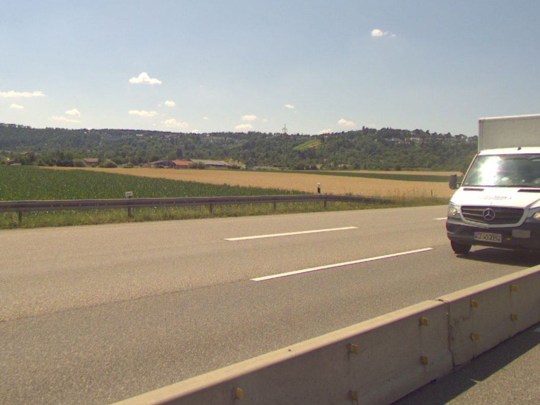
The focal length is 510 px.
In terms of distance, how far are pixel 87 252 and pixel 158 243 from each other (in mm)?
1983

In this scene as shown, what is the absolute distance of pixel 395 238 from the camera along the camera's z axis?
45.6ft

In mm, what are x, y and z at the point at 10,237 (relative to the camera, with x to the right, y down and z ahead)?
(-6304, 838, 11647)

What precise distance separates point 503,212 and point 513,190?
1.83 ft

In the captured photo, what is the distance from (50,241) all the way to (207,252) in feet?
12.5

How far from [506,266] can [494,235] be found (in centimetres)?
104

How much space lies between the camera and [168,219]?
17834 mm

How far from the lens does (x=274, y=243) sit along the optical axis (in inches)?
477

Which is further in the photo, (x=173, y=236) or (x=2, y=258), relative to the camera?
(x=173, y=236)

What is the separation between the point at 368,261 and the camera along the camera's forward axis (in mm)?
9914

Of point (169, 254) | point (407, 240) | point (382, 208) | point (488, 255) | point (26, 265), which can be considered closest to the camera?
point (26, 265)

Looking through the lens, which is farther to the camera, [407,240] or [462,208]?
[407,240]

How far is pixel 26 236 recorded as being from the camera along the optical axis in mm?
11849

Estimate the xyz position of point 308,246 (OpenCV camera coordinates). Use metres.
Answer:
(0.81, 0.94, 11.85)

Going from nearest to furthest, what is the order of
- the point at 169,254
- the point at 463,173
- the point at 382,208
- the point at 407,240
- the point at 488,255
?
the point at 169,254, the point at 488,255, the point at 463,173, the point at 407,240, the point at 382,208

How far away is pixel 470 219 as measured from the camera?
1123cm

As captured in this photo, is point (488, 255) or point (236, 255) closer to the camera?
point (236, 255)

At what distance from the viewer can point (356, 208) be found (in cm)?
2657

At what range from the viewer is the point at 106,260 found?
891 centimetres

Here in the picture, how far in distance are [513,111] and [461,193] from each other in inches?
106

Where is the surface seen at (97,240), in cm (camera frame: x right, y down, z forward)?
(-405, 87, 1155)

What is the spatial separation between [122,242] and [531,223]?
8189 mm

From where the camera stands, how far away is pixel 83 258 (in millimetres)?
9010
